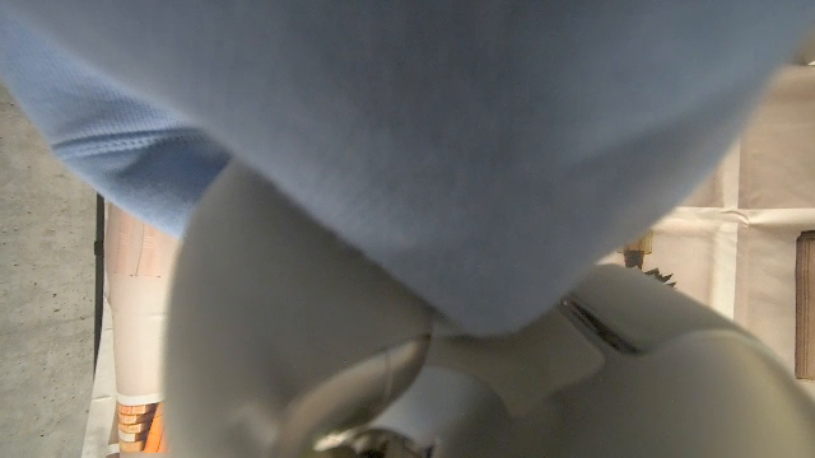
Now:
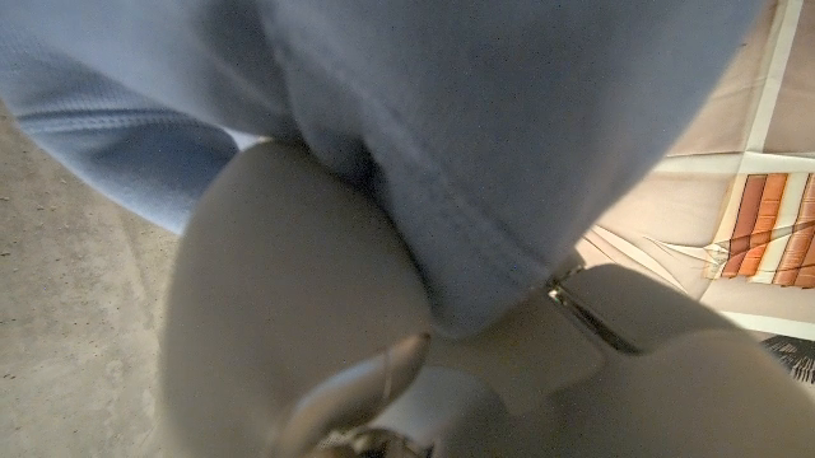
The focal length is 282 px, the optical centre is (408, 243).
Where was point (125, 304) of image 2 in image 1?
out of view
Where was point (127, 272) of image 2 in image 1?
out of view
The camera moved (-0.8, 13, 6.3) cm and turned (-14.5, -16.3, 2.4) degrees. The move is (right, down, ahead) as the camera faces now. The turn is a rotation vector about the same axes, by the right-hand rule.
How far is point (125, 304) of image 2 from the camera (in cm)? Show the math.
In image 1: out of view, so can't triangulate
Depth by eye ≈ 70.6 cm
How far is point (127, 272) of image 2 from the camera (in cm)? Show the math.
In image 1: out of view, so can't triangulate
Depth by eye ≈ 70.3 cm
